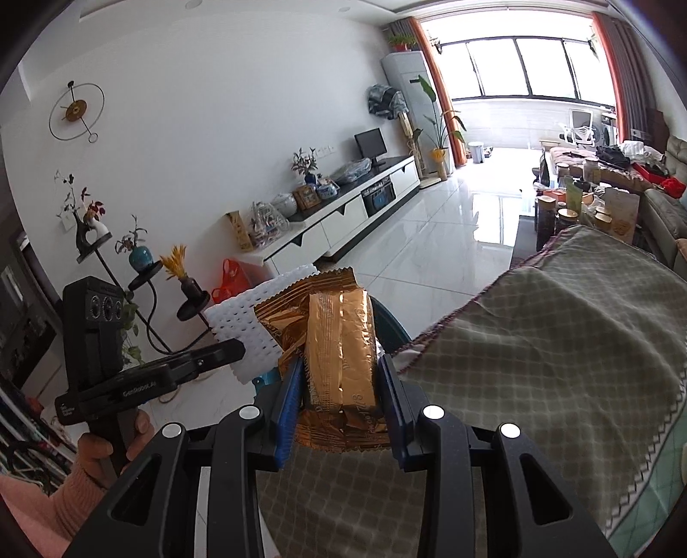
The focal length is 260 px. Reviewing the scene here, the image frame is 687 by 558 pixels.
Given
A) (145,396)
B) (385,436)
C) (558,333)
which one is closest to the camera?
(385,436)

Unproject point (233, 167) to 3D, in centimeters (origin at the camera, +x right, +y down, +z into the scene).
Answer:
(-72.2, -88.1, 155.1)

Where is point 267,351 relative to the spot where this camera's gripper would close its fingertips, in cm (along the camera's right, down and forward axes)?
(-5.8, 0.8, 7.3)

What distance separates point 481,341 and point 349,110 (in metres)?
2.721

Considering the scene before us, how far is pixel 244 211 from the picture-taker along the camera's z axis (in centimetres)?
168.4

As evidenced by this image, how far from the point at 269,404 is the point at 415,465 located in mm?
51

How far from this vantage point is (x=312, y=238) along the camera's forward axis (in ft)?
5.629

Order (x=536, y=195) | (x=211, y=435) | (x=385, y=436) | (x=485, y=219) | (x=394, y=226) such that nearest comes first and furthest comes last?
(x=211, y=435) → (x=385, y=436) → (x=536, y=195) → (x=485, y=219) → (x=394, y=226)

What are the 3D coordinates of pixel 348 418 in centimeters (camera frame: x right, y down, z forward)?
(0.4, 4.8, 9.6)

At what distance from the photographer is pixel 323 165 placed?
207.2 centimetres

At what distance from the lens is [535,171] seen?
1.125 metres

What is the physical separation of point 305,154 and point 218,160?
704 millimetres

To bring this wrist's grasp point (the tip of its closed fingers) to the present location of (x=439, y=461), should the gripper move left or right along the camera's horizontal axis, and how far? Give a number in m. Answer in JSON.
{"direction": "right", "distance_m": 0.024}

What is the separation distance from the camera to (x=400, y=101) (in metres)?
2.276

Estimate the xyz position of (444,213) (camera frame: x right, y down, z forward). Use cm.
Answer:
(89.9, -71.2, 205.7)

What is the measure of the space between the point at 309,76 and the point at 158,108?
1.354 metres

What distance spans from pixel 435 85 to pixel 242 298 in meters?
3.640

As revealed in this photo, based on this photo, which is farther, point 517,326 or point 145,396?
point 517,326

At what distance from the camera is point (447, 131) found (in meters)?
2.640

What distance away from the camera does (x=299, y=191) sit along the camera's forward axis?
1.813 meters

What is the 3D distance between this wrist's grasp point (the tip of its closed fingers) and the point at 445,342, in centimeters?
9.4

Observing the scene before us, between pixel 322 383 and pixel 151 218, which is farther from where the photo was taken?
pixel 151 218

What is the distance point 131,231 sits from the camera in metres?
1.012

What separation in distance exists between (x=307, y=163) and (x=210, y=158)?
0.769 m

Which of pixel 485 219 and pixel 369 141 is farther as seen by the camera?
pixel 369 141

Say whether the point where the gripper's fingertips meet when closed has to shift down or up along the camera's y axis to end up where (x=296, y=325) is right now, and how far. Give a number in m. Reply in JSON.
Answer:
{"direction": "up", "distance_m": 0.022}

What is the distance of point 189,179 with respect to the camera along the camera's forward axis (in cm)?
136.5
